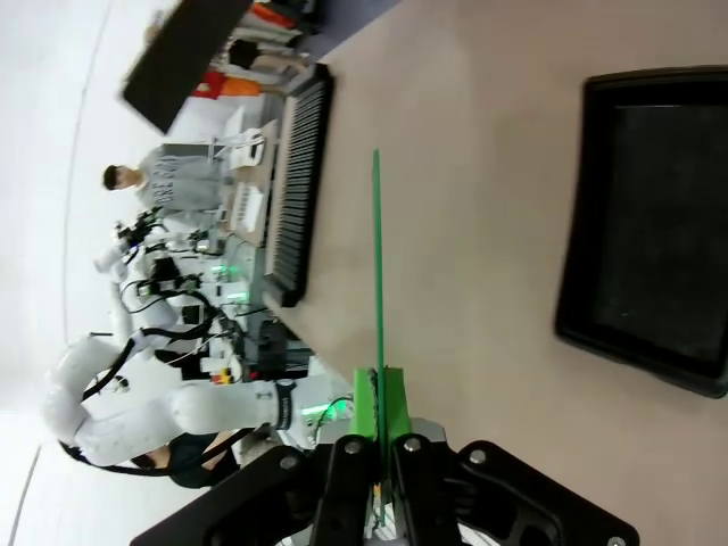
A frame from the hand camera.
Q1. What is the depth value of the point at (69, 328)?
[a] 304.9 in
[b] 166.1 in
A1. [b] 166.1 in

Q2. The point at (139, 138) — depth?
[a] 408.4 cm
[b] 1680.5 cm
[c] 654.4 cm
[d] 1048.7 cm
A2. [a] 408.4 cm

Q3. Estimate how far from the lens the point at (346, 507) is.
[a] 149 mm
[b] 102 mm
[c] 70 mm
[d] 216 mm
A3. [b] 102 mm

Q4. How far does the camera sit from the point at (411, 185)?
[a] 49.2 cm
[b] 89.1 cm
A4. [a] 49.2 cm

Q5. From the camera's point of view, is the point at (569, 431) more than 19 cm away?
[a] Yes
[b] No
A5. [a] Yes

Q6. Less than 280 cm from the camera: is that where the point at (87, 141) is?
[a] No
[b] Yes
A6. [a] No

